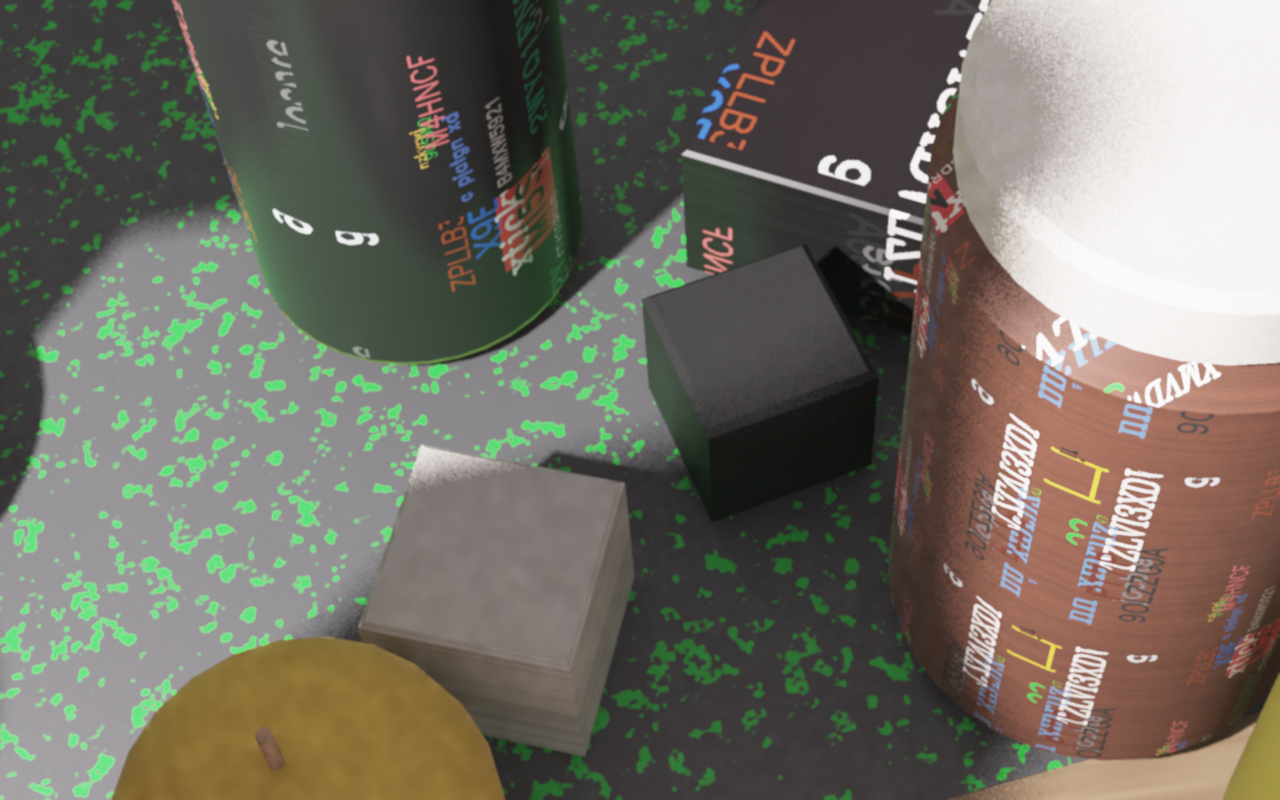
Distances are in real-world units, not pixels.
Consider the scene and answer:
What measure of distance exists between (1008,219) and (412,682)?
0.407 ft

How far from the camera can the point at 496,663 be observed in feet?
1.170

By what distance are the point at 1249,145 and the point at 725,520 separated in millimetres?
155

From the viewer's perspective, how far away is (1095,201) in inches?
10.71

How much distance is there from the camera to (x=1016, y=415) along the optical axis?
0.976 ft

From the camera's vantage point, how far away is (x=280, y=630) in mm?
399

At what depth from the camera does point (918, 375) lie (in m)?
0.327

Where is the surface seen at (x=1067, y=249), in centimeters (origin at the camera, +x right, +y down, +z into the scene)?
(5.3, -1.9, 26.9)

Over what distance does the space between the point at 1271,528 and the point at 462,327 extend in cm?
16.8

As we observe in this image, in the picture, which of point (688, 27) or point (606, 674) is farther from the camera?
point (688, 27)

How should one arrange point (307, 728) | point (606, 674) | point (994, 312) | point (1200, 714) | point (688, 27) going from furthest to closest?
point (688, 27)
point (606, 674)
point (1200, 714)
point (307, 728)
point (994, 312)

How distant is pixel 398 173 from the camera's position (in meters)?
0.375

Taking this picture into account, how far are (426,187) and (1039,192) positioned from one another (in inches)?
5.44

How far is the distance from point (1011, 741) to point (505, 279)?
12.6cm

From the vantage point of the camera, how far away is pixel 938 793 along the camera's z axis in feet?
1.233

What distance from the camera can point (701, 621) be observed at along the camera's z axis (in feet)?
1.299

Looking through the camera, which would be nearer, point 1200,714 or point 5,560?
point 1200,714

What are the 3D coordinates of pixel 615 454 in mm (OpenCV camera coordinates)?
(-5, 10, 416)

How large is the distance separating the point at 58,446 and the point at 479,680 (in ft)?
0.363

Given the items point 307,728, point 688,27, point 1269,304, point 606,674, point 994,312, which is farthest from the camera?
point 688,27

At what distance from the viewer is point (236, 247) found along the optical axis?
17.59 inches

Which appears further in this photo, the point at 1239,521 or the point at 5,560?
the point at 5,560

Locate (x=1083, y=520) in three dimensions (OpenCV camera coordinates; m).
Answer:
(0.063, 0.017, 0.308)
